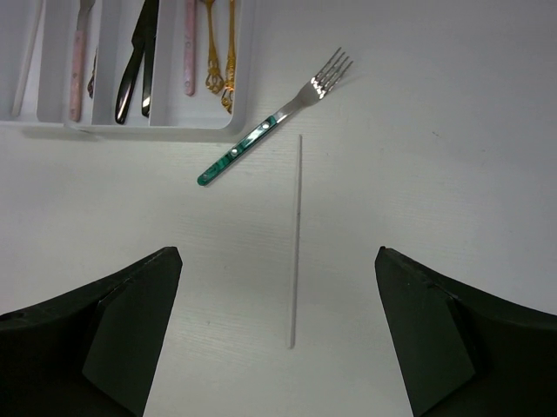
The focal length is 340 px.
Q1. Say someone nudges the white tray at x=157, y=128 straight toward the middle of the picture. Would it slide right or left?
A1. right

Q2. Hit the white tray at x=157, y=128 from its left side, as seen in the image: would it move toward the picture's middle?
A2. yes

